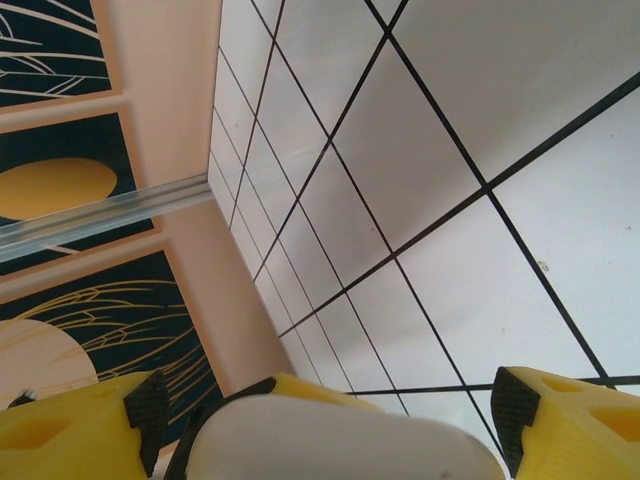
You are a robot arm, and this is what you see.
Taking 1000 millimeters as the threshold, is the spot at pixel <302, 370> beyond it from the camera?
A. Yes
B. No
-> B. No
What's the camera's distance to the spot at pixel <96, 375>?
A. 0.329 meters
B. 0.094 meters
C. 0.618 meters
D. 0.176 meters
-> C. 0.618 meters
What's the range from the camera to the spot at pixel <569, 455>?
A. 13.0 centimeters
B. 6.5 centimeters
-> B. 6.5 centimeters
